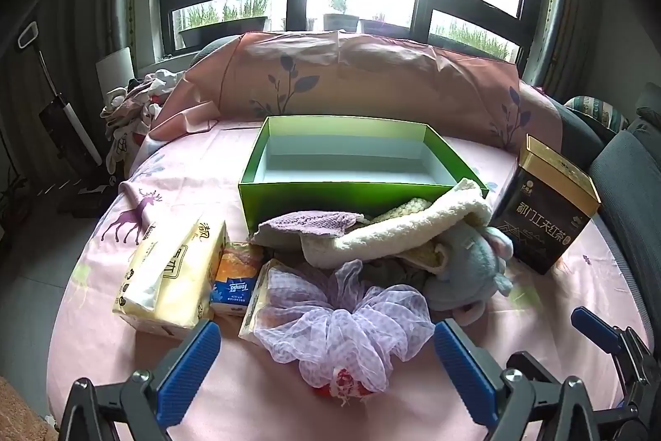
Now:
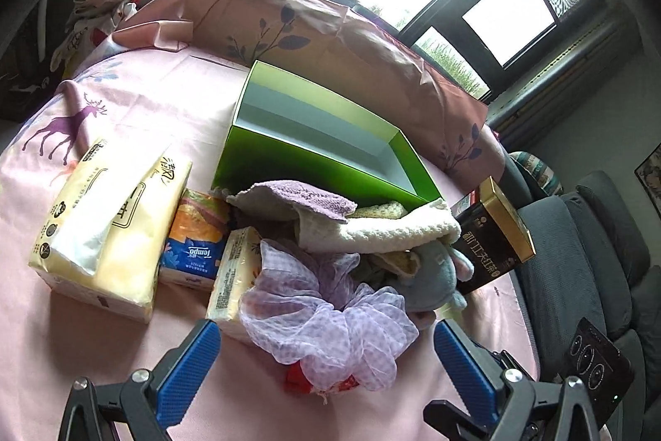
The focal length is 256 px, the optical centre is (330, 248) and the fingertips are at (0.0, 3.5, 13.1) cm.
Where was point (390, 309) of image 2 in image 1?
[390, 307]
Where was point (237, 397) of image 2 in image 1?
[273, 401]
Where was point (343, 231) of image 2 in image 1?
[339, 243]
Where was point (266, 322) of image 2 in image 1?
[269, 330]
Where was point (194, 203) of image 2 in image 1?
[233, 251]
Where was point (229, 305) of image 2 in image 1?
[251, 322]
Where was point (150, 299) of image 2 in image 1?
[194, 323]
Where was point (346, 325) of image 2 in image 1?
[326, 326]
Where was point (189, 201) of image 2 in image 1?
[229, 250]
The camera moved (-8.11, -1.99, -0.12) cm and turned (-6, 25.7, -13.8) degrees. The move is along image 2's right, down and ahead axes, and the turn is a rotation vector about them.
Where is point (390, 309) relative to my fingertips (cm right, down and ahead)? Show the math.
In image 1: (390, 307)
Lens distortion: small
Corrected for the turn = (390, 307) rotated by (6, -25.7, 13.8) degrees = (262, 278)
Shift in x = 262 - 390 = -128 px
Pixels from centre = 262 - 330 = -68 px
Depth = (focal length × move right - pixels from centre × move ahead) / shift = (256 × (-8.11) - (-68) × (-0.12)) / (-128) = (-2076.16 - 8.16) / (-128) = -2084.32 / (-128) = 16.3 cm
Right of the camera ≈ 4.0 cm
Down from the camera ≈ 4.0 cm
From the fingertips = (right, down, depth) - fingertips = (4.0, 4.0, 16.3) - (0.0, 3.5, 13.1) = (4.0, 0.5, 3.2) cm
Would the fingertips close on that exact spot? no
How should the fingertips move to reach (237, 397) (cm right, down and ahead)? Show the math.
In image 1: (273, 401)
Lens distortion: significant, but it mostly cancels in the depth
Corrected for the turn = (273, 401) rotated by (6, -25.7, 13.8) degrees = (94, 365)
Shift in x = 94 - 237 = -143 px
Pixels from centre = 94 - 330 = -236 px
Depth = (focal length × move right - pixels from centre × move ahead) / shift = (256 × (-8.11) - (-236) × (-0.12)) / (-143) = (-2076.16 - 28.32) / (-143) = -2104.48 / (-143) = 14.7 cm
Right of the camera ≈ -6.4 cm
Down from the camera ≈ 10.2 cm
From the fingertips = (right, down, depth) - fingertips = (-6.4, 10.2, 14.7) - (0.0, 3.5, 13.1) = (-6.4, 6.7, 1.6) cm
Would the fingertips close on that exact spot? no
